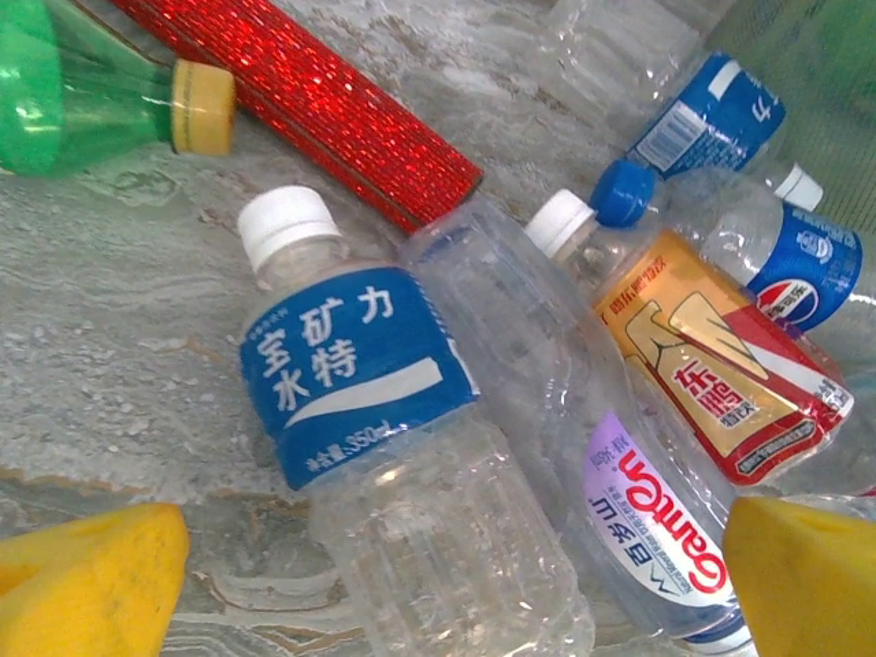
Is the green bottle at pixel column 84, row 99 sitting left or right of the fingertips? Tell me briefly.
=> Left, judging by the image.
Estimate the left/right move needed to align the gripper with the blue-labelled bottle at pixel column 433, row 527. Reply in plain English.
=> For the blue-labelled bottle at pixel column 433, row 527: 5 millimeters to the left.
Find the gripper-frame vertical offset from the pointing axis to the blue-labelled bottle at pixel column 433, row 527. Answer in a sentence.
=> The up/down move of the end effector in its own frame that lines it up with the blue-labelled bottle at pixel column 433, row 527 is 31 millimeters down.
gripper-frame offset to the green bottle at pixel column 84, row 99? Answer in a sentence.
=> In the end effector's own frame, reaching the green bottle at pixel column 84, row 99 takes a move of 112 millimeters to the left, 65 millimeters up and 106 millimeters forward.
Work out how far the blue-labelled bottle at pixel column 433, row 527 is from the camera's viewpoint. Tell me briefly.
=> About 134 millimeters.
